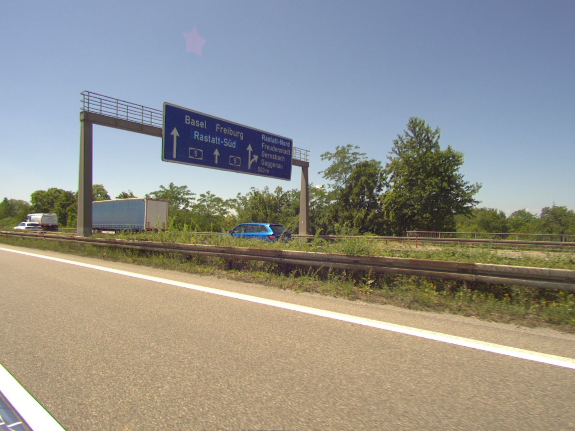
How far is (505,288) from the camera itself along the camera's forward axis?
6.03 meters

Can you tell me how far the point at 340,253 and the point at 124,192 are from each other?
201ft

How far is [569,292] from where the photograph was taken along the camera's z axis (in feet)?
18.2

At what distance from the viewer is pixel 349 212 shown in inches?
1301

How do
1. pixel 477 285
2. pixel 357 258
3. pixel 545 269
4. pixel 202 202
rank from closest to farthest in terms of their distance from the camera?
pixel 545 269 → pixel 477 285 → pixel 357 258 → pixel 202 202

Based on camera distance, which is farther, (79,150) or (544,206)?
(544,206)

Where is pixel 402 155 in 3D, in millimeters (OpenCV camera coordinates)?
(9529, -4878, 30345)

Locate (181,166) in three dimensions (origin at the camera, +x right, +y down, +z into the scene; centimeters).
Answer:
(-672, -302, 2237)

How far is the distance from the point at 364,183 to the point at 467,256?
25.4m

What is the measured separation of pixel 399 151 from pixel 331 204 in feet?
29.4

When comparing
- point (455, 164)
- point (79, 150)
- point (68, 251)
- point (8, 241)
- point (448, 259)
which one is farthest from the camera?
point (455, 164)

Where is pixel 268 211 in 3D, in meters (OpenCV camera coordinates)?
(-1.93, -0.44, 36.53)

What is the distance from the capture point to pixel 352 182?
33126mm

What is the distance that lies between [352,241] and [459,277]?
1995 millimetres

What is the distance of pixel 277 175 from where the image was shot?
97.1 feet

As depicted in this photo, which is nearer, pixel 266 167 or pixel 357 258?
pixel 357 258

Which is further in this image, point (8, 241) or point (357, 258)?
point (8, 241)

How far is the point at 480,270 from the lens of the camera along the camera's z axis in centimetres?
608

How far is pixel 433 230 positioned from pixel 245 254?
940 inches

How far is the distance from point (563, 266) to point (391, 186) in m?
25.1

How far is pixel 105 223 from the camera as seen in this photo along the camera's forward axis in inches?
1574

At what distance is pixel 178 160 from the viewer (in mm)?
22154

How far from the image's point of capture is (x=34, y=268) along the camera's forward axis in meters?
10.5
